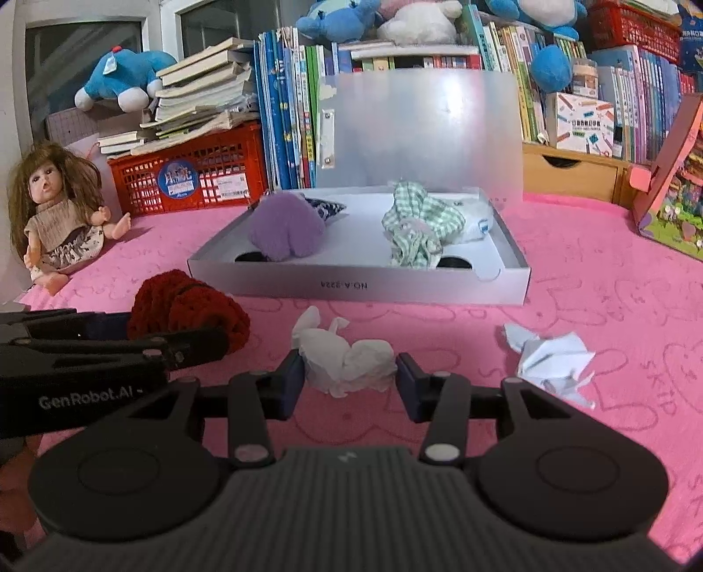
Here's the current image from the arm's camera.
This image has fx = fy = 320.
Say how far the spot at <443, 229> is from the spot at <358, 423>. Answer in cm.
19.6 centimeters

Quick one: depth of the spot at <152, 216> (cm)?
57.4 centimeters

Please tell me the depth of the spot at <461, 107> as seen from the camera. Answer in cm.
41.6 centimeters

